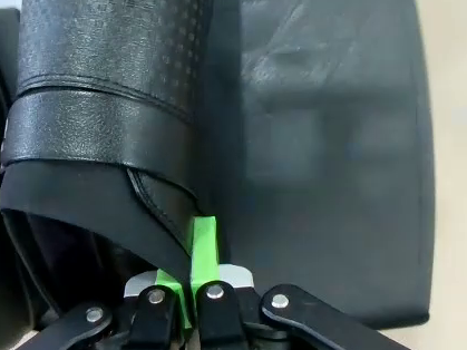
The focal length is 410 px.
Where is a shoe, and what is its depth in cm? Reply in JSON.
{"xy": [110, 37], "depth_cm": 11.4}
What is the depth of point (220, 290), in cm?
10.7
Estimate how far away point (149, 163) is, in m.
0.114
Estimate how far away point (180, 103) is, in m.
0.125
